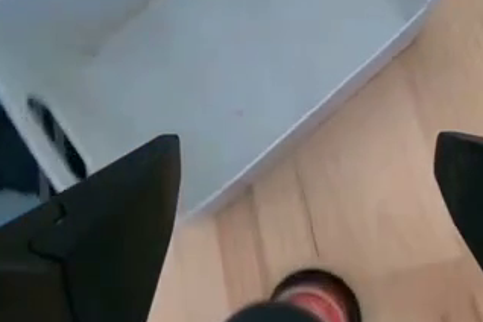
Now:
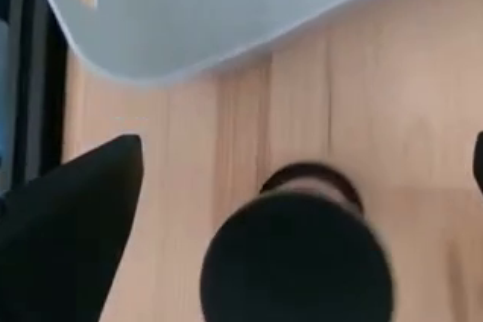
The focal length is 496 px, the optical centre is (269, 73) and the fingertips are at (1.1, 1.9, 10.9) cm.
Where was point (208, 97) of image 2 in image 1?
[210, 235]
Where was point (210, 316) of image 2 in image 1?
out of view
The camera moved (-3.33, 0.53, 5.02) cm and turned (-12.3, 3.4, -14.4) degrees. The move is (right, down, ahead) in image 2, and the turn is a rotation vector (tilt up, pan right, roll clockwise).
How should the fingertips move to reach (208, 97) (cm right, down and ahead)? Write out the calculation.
In image 1: (210, 235)
Lens distortion: small
Corrected for the turn = (210, 235) rotated by (12.3, -3.4, 14.4) degrees = (159, 103)
Shift in x = 159 − 208 = -49 px
Pixels from centre = 159 − 269 = -110 px
Depth = (focal length × move right − pixels from centre × move ahead) ÷ shift = (496 × (-3.33) − (-110) × 5.02) ÷ (-49) = (-1651.68 − (-552.2)) ÷ (-49) = -1099.48 ÷ (-49) = 22.4 cm
Right of the camera = (x − centre x) × depth ÷ focal length = (208 − 269) × 22.4 ÷ 496 = -2.8 cm
Down from the camera = (y − centre y) × depth ÷ focal length = (97 − 73) × 22.4 ÷ 496 = 1.1 cm
Offset = (right, down, depth) − fingertips = (-2.8, 1.1, 22.4) − (1.1, 1.9, 10.9) = (-3.9, -0.8, 11.5) cm
If I closed now, would that point be between the fingertips? no
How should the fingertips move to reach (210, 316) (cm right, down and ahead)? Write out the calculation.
In image 1: out of view, so can't triangulate
Depth by eye ≈ 11.6 cm
Right of the camera = (x − centre x) × depth ÷ focal length = (210 − 269) × 11.6 ÷ 496 = -1.4 cm
Down from the camera = (y − centre y) × depth ÷ focal length = (316 − 73) × 11.6 ÷ 496 = 5.7 cm
Offset = (right, down, depth) − fingertips = (-1.4, 5.7, 11.6) − (1.1, 1.9, 10.9) = (-2.5, 3.8, 0.7) cm
If I closed now, would that point be between the fingertips? no
